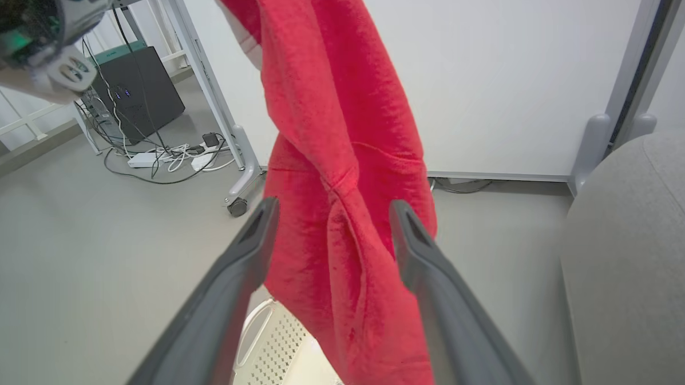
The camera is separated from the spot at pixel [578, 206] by 42.5 cm.
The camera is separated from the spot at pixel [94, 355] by 60.3 cm.
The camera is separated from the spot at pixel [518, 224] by 68.3 cm.
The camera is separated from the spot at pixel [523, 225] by 67.7 cm.
